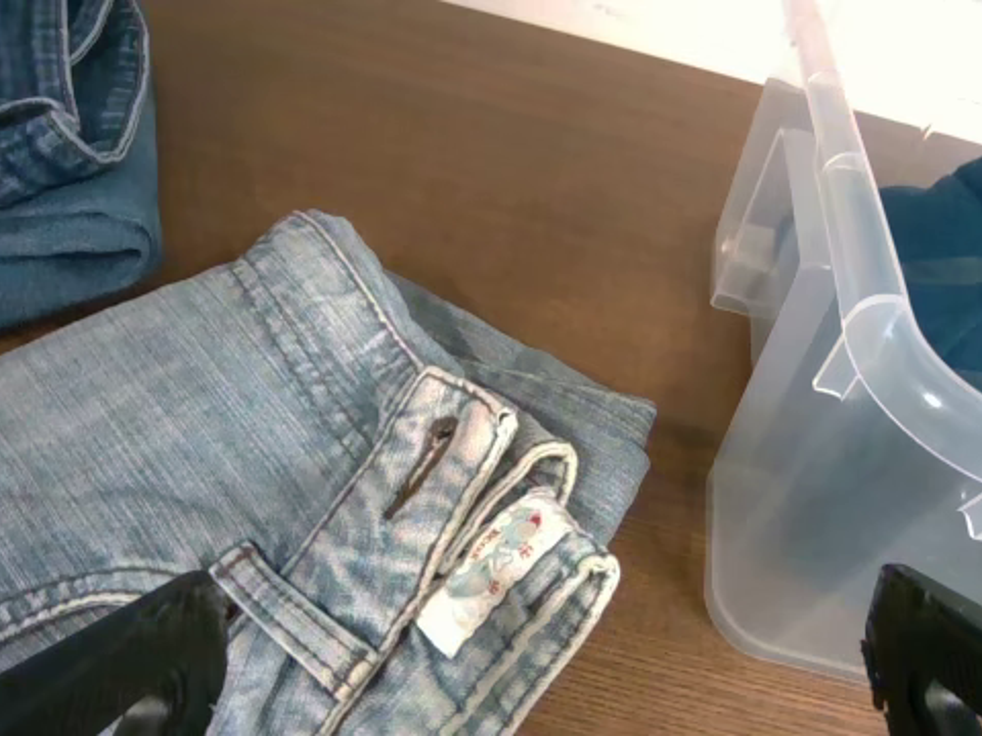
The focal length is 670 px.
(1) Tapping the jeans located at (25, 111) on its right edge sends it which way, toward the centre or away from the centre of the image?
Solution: Away from the centre
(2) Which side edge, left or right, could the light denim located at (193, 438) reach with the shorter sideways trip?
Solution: Left
